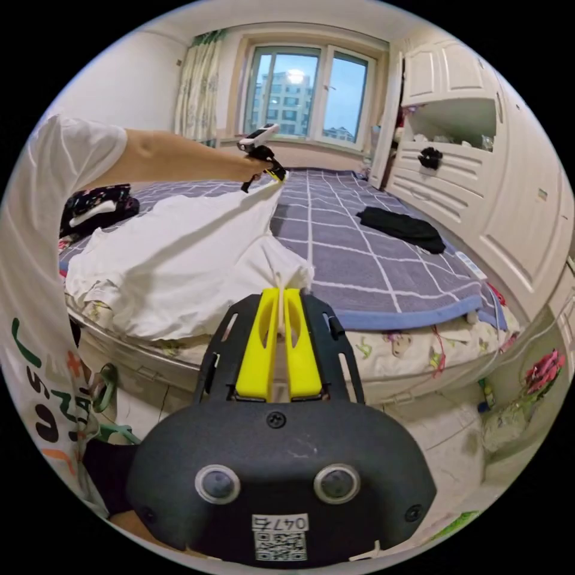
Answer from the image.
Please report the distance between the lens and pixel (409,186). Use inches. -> ~52.4 inches.
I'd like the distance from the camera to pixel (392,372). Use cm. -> ~33.8 centimetres.
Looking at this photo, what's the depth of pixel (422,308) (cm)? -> ~44.7 centimetres.
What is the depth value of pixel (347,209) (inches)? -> ~43.7 inches.
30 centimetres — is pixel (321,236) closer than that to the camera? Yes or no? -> No.
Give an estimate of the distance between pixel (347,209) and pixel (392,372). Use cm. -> ~112.6 centimetres.
